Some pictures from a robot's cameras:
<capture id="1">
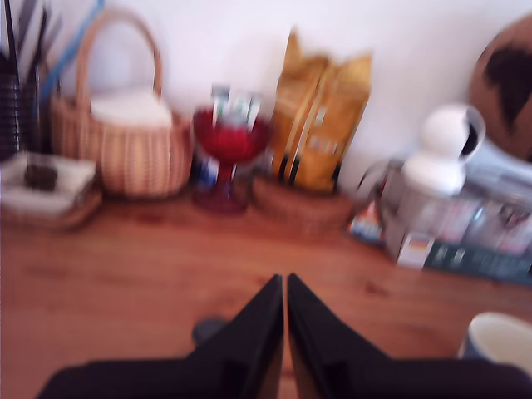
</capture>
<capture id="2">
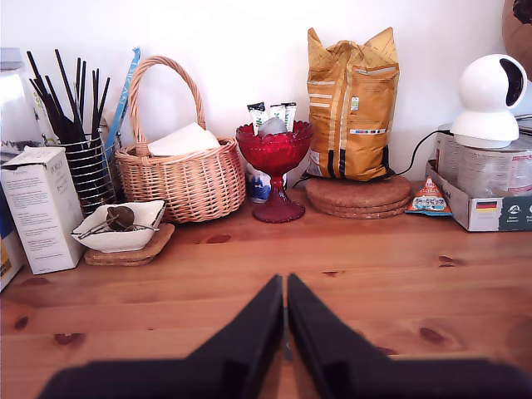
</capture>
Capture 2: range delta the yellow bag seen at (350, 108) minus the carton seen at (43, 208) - 144 mm
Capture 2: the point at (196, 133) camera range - 637 mm
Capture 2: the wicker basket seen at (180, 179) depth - 565 mm
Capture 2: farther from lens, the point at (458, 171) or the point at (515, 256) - The point at (458, 171)
